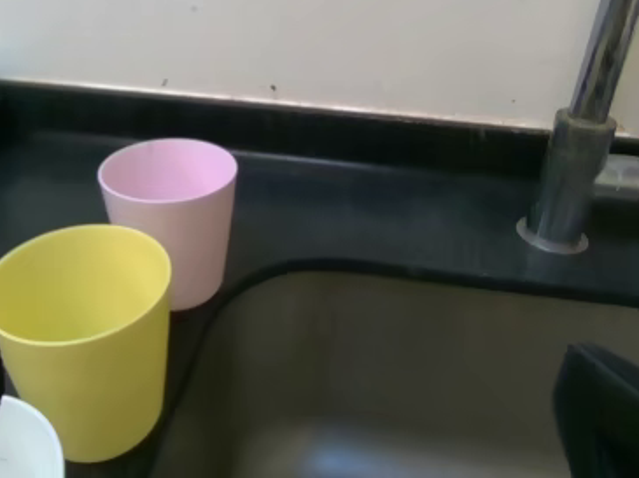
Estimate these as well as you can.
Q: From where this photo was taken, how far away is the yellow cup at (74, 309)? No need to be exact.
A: roughly 27 centimeters
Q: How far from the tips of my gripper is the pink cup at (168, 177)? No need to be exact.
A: roughly 27 centimeters
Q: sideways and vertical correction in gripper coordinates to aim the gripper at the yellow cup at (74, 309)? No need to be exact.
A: left by 10 centimeters and down by 11 centimeters
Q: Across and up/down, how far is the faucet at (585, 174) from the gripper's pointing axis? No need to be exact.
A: right by 19 centimeters and down by 11 centimeters
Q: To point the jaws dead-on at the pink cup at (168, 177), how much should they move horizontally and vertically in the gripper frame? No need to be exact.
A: left by 8 centimeters and down by 10 centimeters
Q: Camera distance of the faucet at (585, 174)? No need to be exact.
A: roughly 37 centimeters
